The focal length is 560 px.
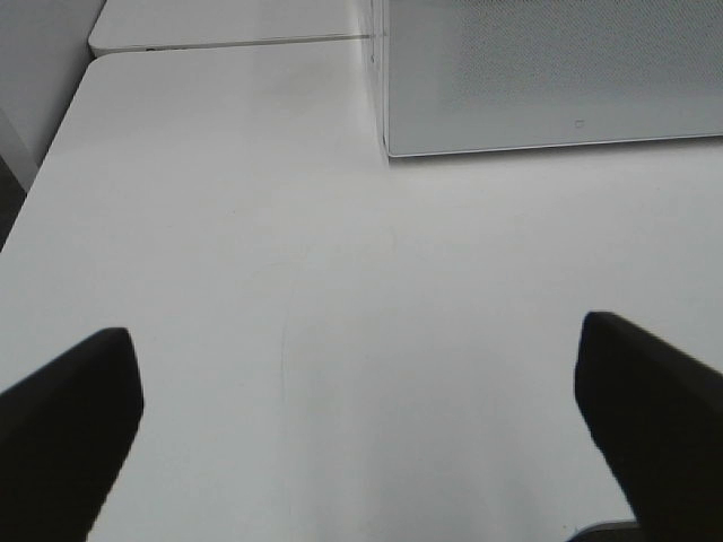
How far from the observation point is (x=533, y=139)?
51.9 cm

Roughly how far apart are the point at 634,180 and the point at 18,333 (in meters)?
0.529

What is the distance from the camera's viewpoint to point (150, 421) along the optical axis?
1.244 ft

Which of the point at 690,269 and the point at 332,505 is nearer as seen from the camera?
the point at 332,505

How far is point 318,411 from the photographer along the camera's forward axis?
0.377 meters

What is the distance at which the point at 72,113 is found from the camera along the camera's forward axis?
0.626 m

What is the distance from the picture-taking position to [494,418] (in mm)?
367

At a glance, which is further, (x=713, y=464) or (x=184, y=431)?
(x=184, y=431)

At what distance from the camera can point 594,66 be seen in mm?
462

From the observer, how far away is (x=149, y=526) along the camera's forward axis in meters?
0.335

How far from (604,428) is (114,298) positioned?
0.418 metres

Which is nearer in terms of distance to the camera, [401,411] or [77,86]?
[401,411]

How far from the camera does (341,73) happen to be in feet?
2.128

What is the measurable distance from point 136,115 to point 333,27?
27.2 centimetres

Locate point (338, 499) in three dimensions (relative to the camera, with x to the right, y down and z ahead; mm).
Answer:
(-13, 153, 339)

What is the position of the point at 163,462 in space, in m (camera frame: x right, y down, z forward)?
(-0.126, 0.139, 0.360)

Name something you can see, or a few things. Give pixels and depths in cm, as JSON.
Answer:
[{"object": "microwave", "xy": [542, 67], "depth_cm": 46.1}]

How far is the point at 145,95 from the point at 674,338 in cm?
57.8
